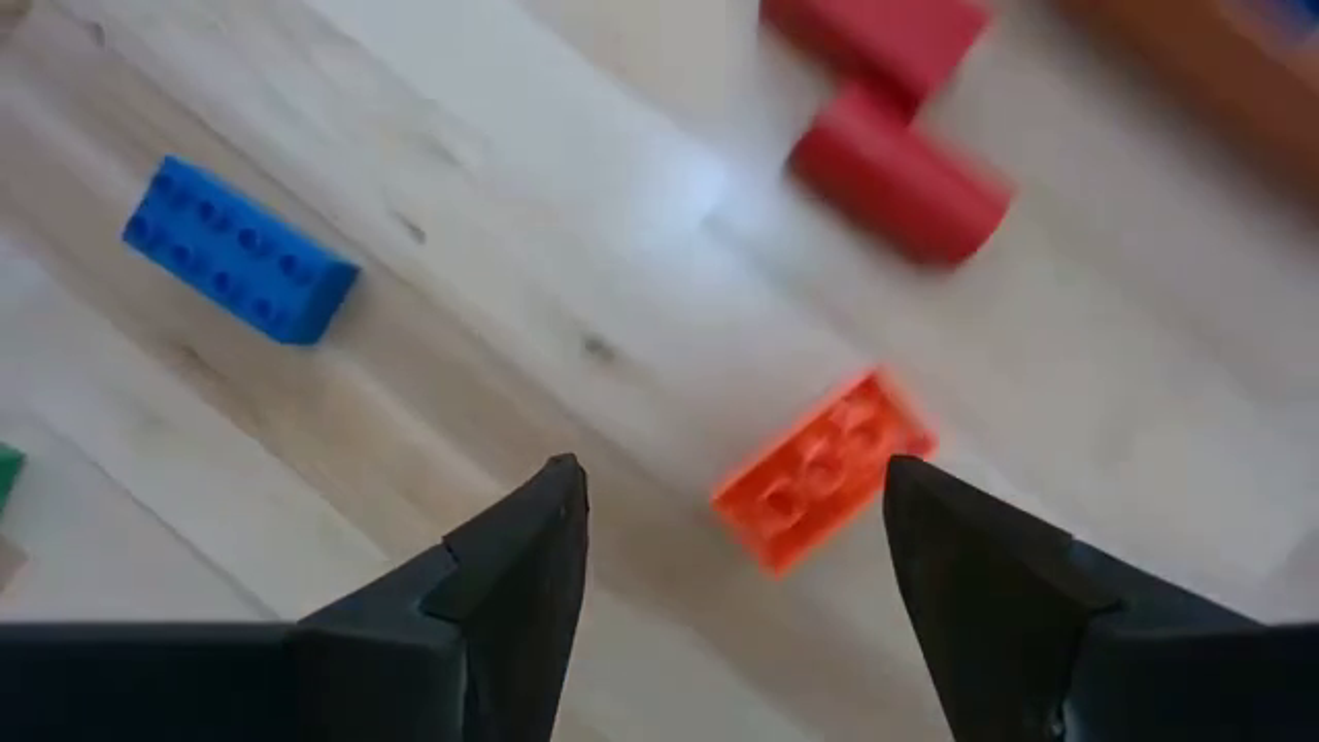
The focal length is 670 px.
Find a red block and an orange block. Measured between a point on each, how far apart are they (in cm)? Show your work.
Red block: pixel (903, 186), depth ~ 19.0 cm
Orange block: pixel (808, 485), depth ~ 19.6 cm
Gap in the image plane ~ 9.0 cm
Depth gap = 19.6 - 19.0 = 0.6 cm
Total distance = sqrt(gap in the image plane**2 + depth gap**2) = sqrt(9.0**2 + 0.6**2) = 9.0 cm
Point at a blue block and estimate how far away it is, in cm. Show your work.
Position in the image: (203, 229)
Edge pixels: (147, 196), (333, 314)
Size in the image = sqrt((333 - 147)**2 + (314 - 196)**2) = 220 px
Physical size ~ 6.7 cm
Distance = focal length * physical size / size in the image = 670 * 6.7 / 220 = 20.4 cm
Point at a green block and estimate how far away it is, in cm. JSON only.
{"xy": [11, 456], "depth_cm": 23.5}
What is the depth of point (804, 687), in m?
0.22
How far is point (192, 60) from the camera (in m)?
0.23
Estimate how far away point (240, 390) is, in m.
0.23
